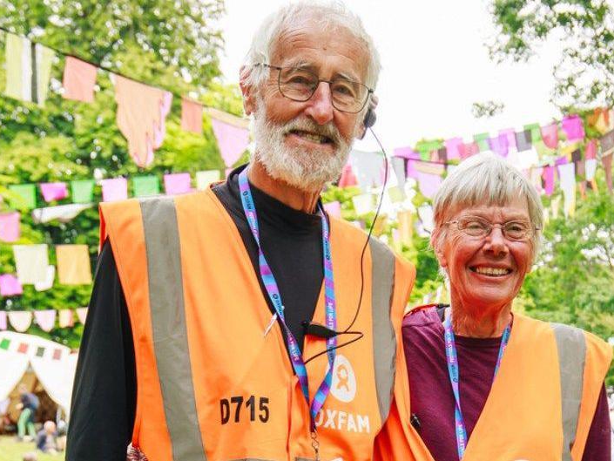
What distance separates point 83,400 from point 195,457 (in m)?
0.29

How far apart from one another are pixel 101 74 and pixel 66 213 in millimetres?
9419

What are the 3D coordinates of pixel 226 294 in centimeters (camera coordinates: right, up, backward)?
(-21, -16, -238)

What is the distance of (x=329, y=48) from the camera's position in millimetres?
2523

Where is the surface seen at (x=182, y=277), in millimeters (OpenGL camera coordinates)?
(-314, -119, -2371)

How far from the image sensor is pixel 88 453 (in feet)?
7.12

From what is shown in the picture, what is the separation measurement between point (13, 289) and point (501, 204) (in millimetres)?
14341

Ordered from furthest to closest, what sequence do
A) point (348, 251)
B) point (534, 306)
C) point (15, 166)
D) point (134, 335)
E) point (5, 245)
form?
point (534, 306) > point (15, 166) > point (5, 245) > point (348, 251) > point (134, 335)

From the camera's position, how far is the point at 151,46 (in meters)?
23.3

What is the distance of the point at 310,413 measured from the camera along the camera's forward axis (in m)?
2.38

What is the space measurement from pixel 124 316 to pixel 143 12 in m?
21.8

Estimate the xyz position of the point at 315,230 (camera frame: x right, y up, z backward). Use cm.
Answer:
(2, 0, -265)

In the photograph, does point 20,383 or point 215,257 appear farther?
point 20,383

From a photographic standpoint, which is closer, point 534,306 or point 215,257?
point 215,257

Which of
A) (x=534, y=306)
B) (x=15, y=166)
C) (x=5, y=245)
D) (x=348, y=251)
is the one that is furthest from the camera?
(x=534, y=306)

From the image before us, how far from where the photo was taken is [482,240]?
2.79m

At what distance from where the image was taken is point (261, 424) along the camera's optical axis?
7.47 feet

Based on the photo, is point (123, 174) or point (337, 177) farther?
point (123, 174)

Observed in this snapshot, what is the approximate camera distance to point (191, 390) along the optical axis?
226 cm

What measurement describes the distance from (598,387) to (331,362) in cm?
92

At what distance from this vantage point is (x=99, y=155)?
22191 millimetres

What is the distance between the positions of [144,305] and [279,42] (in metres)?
0.81

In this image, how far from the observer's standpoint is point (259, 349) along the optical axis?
7.66 feet
